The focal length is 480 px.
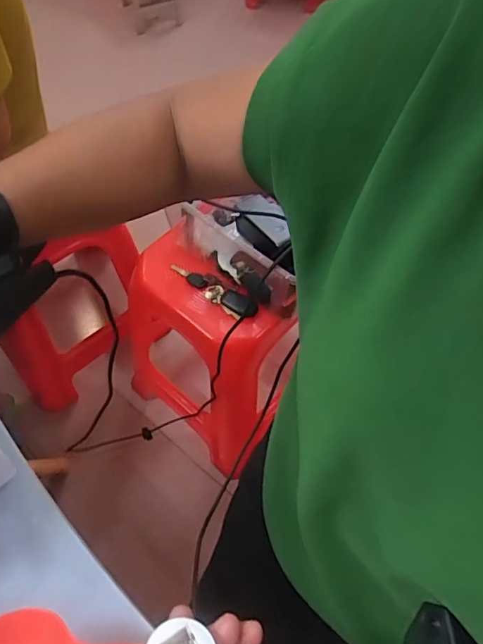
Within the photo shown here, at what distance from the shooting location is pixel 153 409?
112.2 cm

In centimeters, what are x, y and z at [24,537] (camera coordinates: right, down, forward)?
(-16.8, 16.7, 35.1)

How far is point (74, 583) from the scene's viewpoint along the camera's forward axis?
13.33 inches

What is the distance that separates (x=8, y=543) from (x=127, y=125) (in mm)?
321

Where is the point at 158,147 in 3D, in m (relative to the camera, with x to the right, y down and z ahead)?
(-0.059, -0.122, 0.332)

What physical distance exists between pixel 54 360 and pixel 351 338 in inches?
37.08

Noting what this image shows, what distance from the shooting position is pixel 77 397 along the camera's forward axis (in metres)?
1.11

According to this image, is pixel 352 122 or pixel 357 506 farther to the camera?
pixel 357 506

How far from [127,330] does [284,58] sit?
0.89 metres

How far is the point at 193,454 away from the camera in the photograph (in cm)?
111.2

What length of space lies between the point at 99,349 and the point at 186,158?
32.81 inches

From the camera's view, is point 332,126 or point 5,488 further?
point 5,488

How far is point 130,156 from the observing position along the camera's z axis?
32.3cm

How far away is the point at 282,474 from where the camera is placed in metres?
0.45

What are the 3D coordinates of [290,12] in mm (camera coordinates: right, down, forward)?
(237, -1568, 2492)

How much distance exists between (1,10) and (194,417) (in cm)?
71.2

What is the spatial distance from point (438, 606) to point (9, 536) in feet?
0.98

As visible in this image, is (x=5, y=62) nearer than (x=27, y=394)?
Yes

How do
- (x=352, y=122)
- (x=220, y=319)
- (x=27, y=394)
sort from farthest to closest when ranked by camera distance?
(x=27, y=394) → (x=220, y=319) → (x=352, y=122)

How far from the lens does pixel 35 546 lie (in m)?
0.35

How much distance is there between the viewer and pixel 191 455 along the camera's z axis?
111.2 cm

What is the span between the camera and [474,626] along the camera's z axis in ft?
0.81

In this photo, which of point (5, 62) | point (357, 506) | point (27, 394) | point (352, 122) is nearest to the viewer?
point (352, 122)
